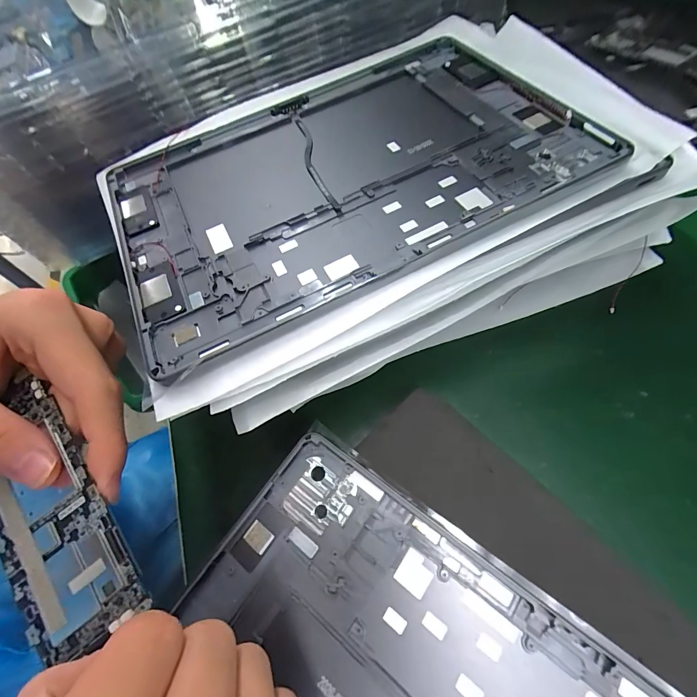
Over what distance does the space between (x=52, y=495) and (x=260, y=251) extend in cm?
14.3

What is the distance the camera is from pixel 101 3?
0.267 metres

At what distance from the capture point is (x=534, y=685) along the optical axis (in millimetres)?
133

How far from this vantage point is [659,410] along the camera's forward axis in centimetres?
19.8

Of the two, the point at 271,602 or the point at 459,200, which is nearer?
the point at 271,602

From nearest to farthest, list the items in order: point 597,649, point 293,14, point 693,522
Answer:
point 597,649, point 693,522, point 293,14

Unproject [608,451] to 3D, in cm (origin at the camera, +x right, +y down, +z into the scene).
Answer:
(14.2, 5.6, 18.8)

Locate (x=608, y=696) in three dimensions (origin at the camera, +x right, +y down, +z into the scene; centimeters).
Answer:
(9.6, 12.9, 12.8)

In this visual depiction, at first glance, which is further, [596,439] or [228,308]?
[596,439]

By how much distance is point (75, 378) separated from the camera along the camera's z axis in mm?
147

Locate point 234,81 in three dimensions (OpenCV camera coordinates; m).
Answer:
(-0.081, -0.190, 0.245)

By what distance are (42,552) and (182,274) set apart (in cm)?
13.2

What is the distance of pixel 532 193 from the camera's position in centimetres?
17.3

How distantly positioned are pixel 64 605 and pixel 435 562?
15.1 cm

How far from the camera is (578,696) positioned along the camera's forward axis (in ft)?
0.425

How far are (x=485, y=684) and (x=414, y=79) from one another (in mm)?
335

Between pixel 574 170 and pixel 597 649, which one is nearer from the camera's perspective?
pixel 597 649

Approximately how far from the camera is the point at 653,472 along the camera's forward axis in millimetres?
183

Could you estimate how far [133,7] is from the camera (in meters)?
0.279

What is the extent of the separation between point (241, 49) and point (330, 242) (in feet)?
0.566

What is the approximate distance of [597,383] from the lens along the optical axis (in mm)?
208

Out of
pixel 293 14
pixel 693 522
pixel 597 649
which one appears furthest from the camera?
pixel 293 14

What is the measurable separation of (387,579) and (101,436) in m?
0.141
